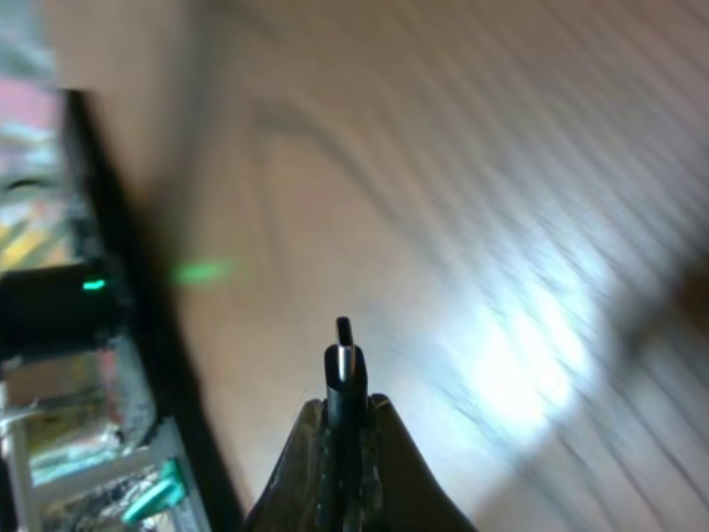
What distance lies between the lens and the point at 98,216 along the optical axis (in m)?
0.34

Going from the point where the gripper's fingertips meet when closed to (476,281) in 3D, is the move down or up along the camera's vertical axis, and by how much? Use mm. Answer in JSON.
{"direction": "up", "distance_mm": 30}

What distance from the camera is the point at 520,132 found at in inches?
4.94

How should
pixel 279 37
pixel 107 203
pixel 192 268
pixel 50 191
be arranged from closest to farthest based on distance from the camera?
pixel 279 37 < pixel 192 268 < pixel 107 203 < pixel 50 191

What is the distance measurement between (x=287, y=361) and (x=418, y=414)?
0.08 m

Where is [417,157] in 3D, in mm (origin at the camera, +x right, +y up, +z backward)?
(20, 34, -151)

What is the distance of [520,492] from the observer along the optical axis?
0.14 metres

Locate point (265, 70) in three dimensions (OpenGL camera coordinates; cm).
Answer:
(-3.9, 8.5, -20.5)

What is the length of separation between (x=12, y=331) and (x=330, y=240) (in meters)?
0.22

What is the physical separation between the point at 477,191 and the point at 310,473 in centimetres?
9.4

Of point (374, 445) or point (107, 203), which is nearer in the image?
point (374, 445)

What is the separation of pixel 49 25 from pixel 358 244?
1.643 feet

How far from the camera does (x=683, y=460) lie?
107 mm

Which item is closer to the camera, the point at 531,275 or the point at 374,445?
the point at 374,445

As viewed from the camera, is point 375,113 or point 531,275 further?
point 375,113

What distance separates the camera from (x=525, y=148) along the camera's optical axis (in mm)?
125

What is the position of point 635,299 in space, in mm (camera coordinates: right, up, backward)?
(63, -7, -110)

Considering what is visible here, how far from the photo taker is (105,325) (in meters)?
0.31

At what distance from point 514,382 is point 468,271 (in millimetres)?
33

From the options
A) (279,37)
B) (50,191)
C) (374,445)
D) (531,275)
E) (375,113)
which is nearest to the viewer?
(374,445)

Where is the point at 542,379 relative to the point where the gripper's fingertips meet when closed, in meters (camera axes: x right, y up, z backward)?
(0.054, 0.005, -0.034)

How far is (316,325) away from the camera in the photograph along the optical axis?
19.7 cm

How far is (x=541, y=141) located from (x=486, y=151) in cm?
1.5

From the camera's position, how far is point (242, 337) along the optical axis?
0.798ft

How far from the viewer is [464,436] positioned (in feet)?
0.49

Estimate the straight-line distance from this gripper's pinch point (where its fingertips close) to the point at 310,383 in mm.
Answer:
112

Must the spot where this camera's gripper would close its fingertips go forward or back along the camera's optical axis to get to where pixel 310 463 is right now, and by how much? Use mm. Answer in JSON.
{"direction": "back", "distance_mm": 24}
